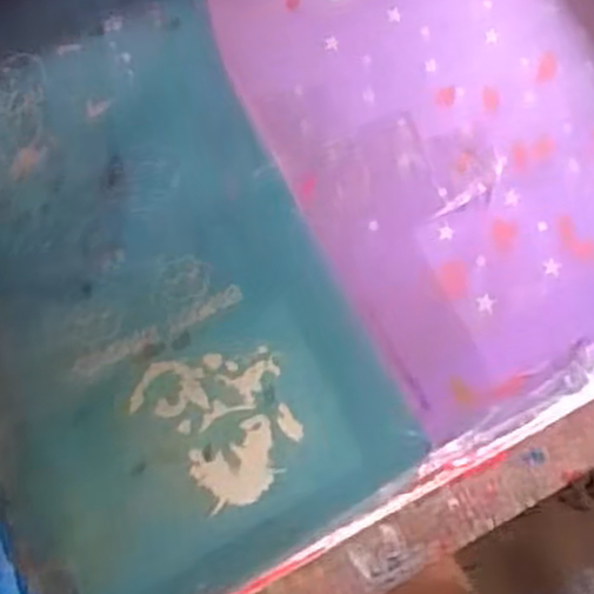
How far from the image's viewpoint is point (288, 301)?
508 mm

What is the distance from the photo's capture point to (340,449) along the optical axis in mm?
493

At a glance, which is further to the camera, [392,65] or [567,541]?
[392,65]

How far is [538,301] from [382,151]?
129 mm

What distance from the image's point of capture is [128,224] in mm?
514

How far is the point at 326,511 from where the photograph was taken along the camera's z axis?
486 millimetres

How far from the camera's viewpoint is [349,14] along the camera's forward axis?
1.801 feet

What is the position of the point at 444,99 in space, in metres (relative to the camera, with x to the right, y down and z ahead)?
(0.094, -0.127, 0.541)

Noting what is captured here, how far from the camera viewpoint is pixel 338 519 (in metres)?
0.483

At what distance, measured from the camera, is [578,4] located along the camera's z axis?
0.558 m

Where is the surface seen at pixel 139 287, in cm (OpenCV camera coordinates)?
(-9.1, -0.7, 50.7)

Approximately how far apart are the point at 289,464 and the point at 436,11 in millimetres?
299

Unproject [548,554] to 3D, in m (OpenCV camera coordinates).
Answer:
(0.135, 0.134, 0.490)

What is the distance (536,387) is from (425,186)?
0.133 m

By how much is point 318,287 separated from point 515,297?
0.383ft

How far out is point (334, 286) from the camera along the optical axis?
0.510m

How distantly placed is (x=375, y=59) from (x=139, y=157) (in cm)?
16.3

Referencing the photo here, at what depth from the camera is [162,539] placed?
0.484 meters

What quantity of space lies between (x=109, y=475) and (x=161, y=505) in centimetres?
3.2
